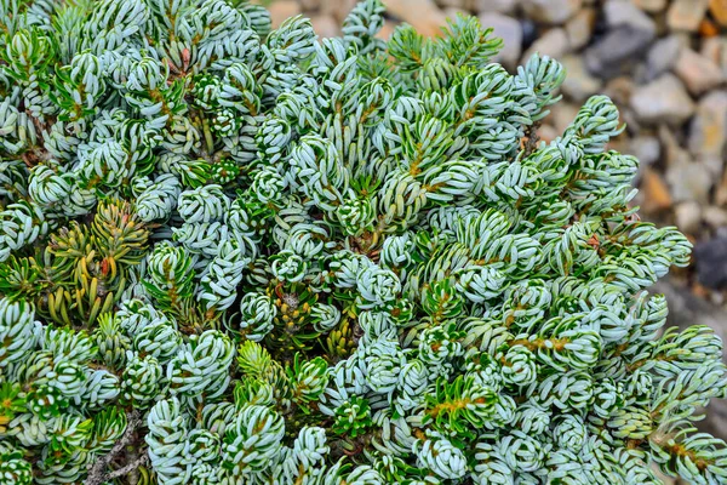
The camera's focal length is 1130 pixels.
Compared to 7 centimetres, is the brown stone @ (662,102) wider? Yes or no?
No
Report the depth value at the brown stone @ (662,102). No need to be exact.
Maybe 0.75 metres.
